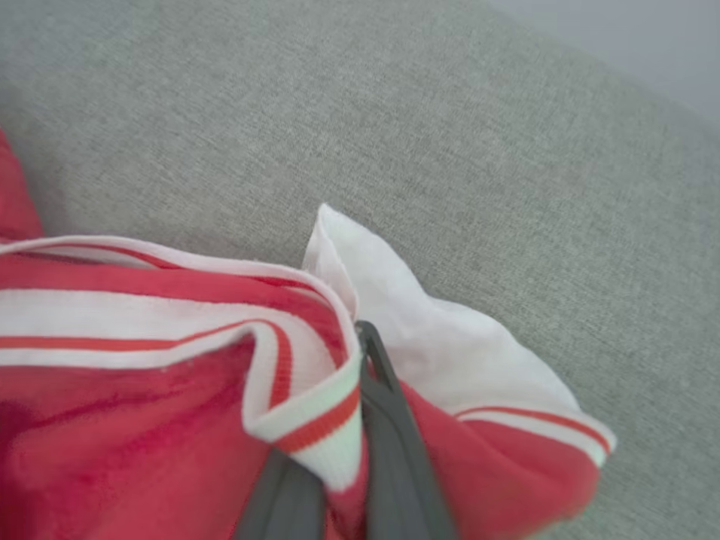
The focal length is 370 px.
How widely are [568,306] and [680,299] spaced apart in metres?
0.051

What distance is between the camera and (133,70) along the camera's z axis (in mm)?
156

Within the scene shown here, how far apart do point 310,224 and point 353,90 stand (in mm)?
68

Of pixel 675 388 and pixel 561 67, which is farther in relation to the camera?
pixel 561 67

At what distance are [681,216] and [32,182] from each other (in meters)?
0.274

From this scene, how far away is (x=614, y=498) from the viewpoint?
132mm

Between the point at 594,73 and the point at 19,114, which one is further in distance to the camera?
the point at 594,73

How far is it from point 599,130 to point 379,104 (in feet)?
0.344

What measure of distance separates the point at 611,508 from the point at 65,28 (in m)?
0.294

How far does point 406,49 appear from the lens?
0.180 meters

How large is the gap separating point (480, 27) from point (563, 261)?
12.8 centimetres

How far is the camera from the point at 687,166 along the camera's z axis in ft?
0.596

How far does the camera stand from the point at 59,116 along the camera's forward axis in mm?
146

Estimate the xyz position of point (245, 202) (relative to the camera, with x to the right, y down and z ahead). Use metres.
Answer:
(-0.044, -0.026, 0.144)

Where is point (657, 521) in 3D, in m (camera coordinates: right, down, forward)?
(0.103, 0.087, 0.132)

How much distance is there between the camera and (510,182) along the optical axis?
0.163 meters

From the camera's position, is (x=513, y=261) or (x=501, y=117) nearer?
(x=513, y=261)

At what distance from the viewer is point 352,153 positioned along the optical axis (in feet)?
0.513

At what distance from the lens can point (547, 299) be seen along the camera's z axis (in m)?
0.148

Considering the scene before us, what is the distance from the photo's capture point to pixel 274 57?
0.167 m

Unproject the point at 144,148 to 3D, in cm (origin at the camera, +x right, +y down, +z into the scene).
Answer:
(-8.7, -4.9, 14.5)
